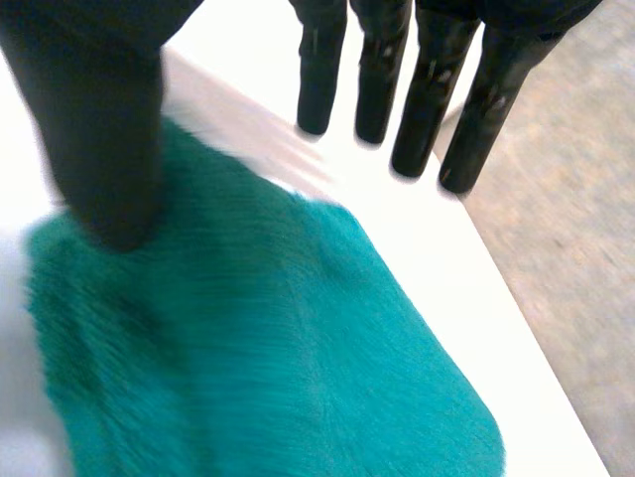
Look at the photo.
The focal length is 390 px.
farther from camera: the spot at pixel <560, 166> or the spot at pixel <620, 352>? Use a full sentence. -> Of the spot at pixel <560, 166> and the spot at pixel <620, 352>, the camera is farther from the spot at pixel <560, 166>.
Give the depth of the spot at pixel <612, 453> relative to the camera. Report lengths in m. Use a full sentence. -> The distance from the camera to the spot at pixel <612, 453> is 0.494 m.
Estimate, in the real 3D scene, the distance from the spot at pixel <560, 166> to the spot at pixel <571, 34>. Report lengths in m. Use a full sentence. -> Between the spot at pixel <560, 166> and the spot at pixel <571, 34>, the distance is 0.265 m.
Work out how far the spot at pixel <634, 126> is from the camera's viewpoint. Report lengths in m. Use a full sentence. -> The distance from the camera to the spot at pixel <634, 126> comes out to 0.590 m.
